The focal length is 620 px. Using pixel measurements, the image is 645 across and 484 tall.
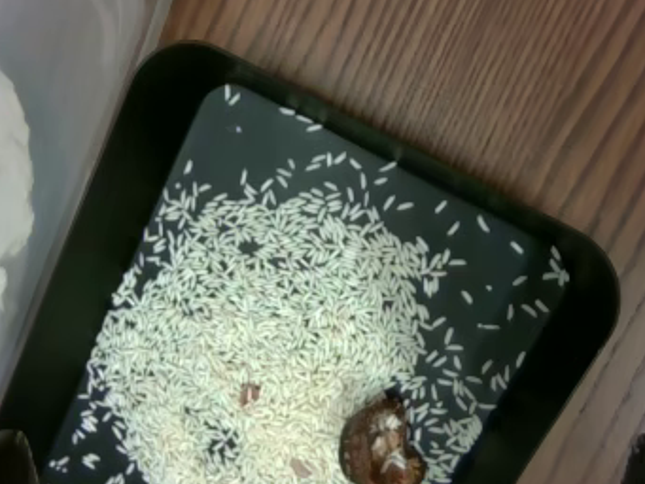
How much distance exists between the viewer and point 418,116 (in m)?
0.241

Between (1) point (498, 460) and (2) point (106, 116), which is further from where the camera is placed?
(2) point (106, 116)

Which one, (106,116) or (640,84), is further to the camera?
(106,116)

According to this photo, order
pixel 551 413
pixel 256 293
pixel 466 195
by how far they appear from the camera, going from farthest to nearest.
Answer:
pixel 256 293, pixel 466 195, pixel 551 413

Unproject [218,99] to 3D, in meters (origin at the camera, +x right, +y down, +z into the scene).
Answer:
(-0.044, -0.060, 0.258)

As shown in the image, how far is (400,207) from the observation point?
24.7 cm

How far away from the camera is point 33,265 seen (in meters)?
0.267

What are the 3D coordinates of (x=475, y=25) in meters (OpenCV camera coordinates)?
(0.058, -0.082, 0.232)

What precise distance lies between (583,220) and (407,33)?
0.323 ft

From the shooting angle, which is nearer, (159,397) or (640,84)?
(640,84)

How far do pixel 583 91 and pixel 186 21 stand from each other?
16.2cm

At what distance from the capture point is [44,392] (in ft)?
0.923

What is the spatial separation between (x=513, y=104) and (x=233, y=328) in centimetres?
14.7

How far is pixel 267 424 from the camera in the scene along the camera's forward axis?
269 millimetres

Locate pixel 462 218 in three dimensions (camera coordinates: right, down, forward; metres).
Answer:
(0.055, -0.009, 0.241)

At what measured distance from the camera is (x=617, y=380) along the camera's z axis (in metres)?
0.235

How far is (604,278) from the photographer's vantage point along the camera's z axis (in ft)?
0.694

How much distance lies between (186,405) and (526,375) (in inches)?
5.85

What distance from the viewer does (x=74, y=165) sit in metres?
0.268

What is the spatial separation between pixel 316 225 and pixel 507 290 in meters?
0.081

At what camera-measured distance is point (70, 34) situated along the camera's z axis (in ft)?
0.870

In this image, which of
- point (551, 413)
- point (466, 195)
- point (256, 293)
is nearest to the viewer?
point (551, 413)

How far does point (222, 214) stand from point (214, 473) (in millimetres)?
118
